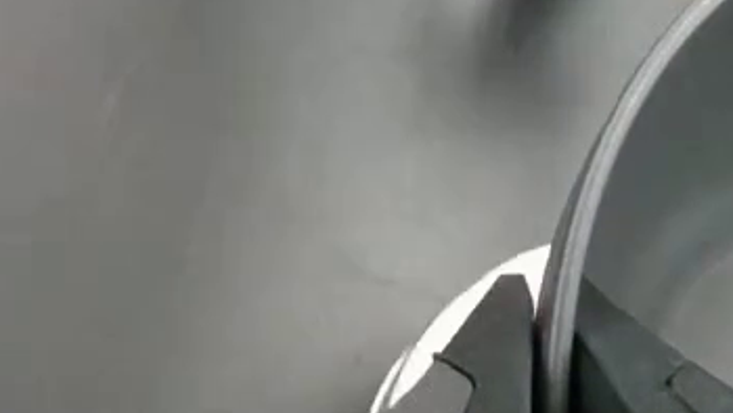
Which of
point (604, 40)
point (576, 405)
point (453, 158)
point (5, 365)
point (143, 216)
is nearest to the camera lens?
point (576, 405)

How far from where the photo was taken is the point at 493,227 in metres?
0.38

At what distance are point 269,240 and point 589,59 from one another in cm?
24.0

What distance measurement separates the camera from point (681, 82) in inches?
4.53

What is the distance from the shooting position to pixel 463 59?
42.2 centimetres

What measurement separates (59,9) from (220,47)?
8.7cm

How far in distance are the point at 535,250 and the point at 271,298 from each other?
14.7 cm

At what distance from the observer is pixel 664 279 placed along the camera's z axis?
0.13 metres

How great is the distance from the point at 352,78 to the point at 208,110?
0.273 ft

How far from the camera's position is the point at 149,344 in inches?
13.32

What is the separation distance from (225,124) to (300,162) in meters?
0.04

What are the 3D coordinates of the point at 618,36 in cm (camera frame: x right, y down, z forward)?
(17.4, -11.7, 44.6)

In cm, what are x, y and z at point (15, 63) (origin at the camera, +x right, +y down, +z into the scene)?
(-18.1, -7.5, 38.2)

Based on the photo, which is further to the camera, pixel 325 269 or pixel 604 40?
pixel 604 40

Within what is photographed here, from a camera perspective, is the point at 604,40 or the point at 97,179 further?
the point at 604,40

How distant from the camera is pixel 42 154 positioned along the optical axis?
36.5cm

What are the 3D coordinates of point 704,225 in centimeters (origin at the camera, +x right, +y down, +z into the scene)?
(7.0, 0.4, 13.2)

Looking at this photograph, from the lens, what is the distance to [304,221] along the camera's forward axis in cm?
37.1

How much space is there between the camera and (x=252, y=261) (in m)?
0.36

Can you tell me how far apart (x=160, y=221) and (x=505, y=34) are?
239 mm

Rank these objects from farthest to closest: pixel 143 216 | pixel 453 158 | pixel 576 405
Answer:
pixel 453 158 > pixel 143 216 > pixel 576 405

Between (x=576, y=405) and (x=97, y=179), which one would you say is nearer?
(x=576, y=405)

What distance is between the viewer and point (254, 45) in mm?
405
